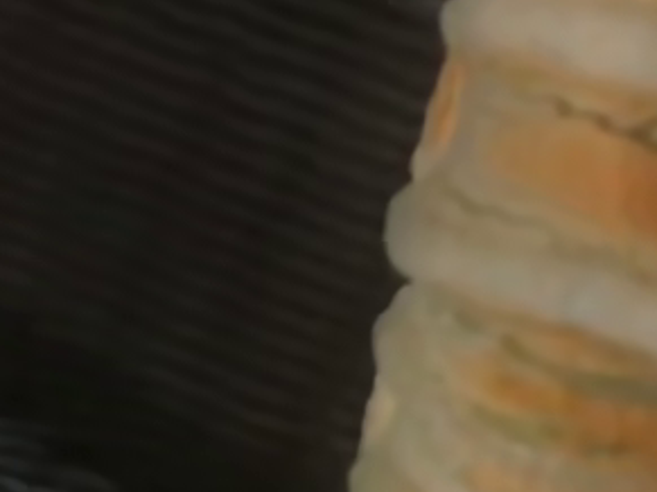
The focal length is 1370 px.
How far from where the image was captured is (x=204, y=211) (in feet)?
0.986

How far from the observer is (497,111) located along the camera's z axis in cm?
12.5

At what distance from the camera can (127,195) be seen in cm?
30.4

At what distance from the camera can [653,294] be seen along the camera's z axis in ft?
0.394

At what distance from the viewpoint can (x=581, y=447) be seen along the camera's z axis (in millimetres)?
123

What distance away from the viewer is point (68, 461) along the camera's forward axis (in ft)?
1.020

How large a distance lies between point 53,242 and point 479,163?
0.197 meters

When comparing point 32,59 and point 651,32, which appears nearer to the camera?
point 651,32

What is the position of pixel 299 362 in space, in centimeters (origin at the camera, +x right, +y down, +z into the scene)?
(-0.6, 2.5, 29.8)

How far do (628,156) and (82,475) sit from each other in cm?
21.5

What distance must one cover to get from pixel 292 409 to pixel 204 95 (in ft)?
0.234

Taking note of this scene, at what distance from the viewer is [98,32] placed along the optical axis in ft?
0.998

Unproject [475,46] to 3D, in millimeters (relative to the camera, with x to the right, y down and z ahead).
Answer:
(13, -18, 126)

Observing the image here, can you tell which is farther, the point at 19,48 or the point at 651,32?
the point at 19,48

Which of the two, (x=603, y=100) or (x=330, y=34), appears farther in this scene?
(x=330, y=34)

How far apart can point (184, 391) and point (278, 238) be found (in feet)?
0.134

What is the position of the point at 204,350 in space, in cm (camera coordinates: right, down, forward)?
(-2.7, 2.3, 30.3)

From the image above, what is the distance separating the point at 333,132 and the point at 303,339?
1.77 inches

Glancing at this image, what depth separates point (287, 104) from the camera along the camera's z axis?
297mm

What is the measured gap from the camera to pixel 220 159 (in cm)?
30.0
